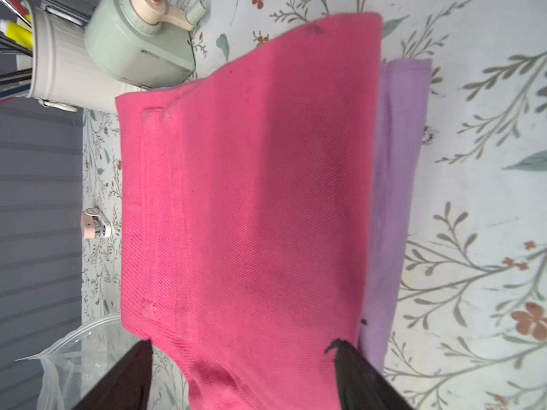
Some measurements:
Going 1 in along the direction the fingers point: short of the pink trousers at (247, 190) still?
yes

I'm trying to aim at the pink trousers at (247, 190) — tell me the sideways and up/down shift.
right 0.0 in, then up 1.3 in

